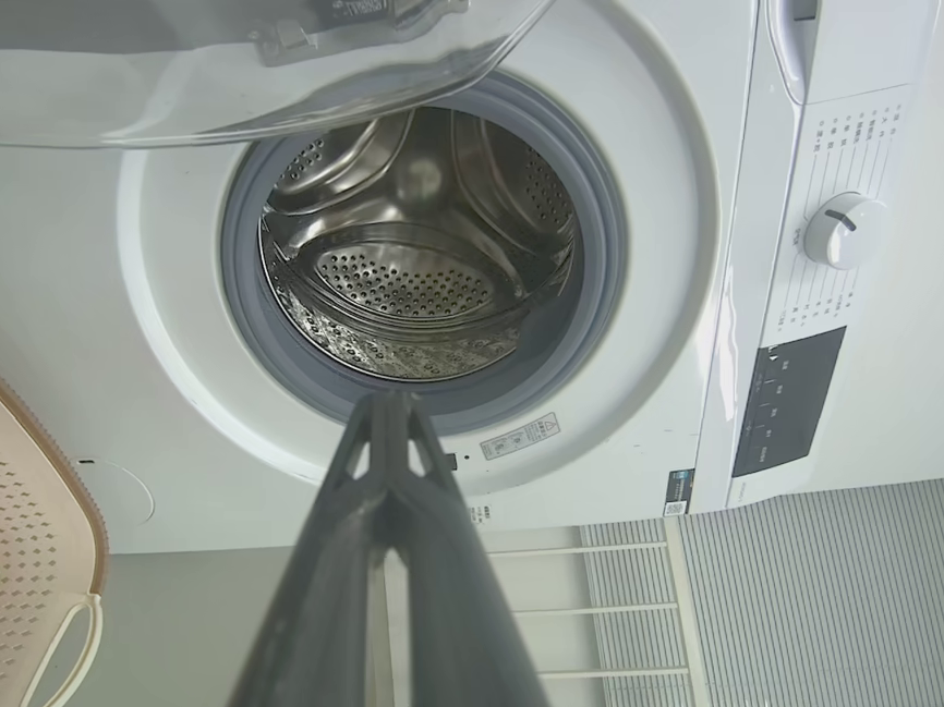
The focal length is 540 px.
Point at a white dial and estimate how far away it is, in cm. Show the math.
Position in the image: (844, 238)
Opposite edges: (833, 267), (860, 194)
Size in the image = sqrt((860 - 833)^2 + (267 - 194)^2) = 78 px
Actual size: about 5.9 cm
Depth = focal length * actual size / size in the image = 540 * 5.9 / 78 = 40.8 cm
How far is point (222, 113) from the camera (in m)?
0.407
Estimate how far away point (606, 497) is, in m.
0.554
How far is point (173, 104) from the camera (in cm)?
39.9
